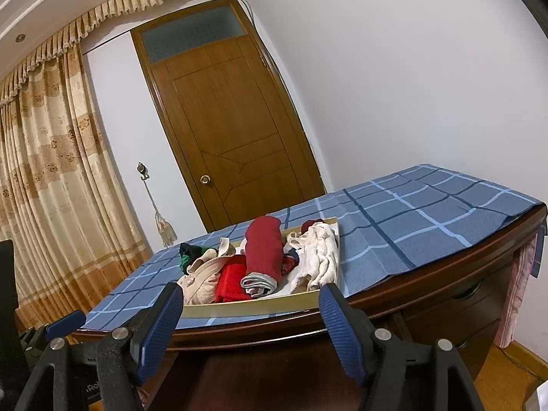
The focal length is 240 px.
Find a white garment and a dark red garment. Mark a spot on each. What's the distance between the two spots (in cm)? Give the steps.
White garment: pixel (316, 248), depth ≈ 31.2 cm
Dark red garment: pixel (265, 246), depth ≈ 39.4 cm
Difference in the image plane ≈ 6.5 cm
Depth difference = 39.4 − 31.2 = 8.2 cm
Distance = √(difference in the image plane² + depth difference²) = √(6.5² + 8.2²) = 10.5 cm
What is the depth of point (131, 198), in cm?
148.6
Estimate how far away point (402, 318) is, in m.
0.277
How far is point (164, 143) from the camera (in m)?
1.448
